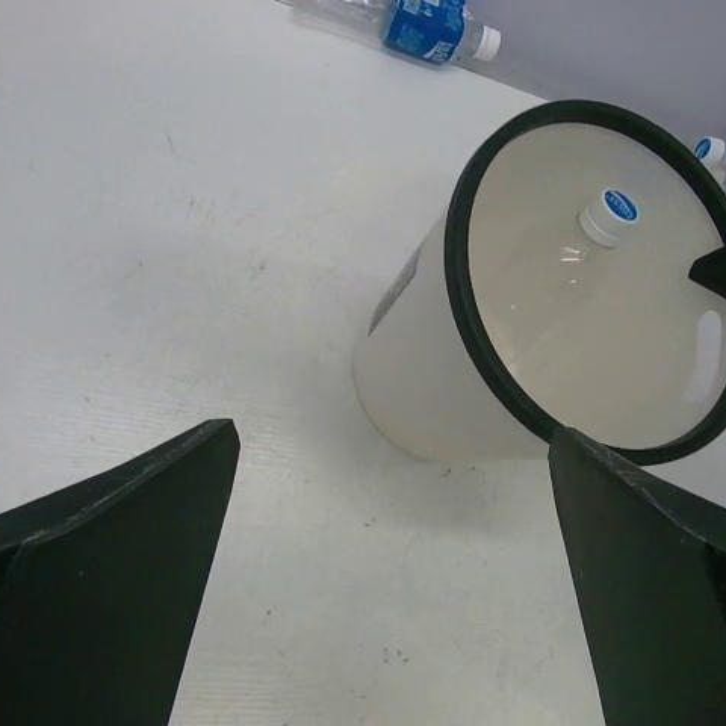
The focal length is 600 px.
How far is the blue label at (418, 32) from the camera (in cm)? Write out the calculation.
True span ~ 7.6 cm
Endpoints: (386, 32), (463, 32)
Apparent span = 463 - 386 = 77 px
Distance = focal length * true span / apparent span = 600 * 7.6 / 77 = 59.2 cm
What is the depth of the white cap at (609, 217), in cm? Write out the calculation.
True span ~ 2.6 cm
Endpoints: (592, 201), (626, 234)
Apparent span = sqrt((626 - 592)**2 + (234 - 201)**2) = 47 px
Distance = focal length * true span / apparent span = 600 * 2.6 / 47 = 33.2 cm
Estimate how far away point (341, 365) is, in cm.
50.5
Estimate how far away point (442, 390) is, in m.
0.338
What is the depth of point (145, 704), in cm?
10.2
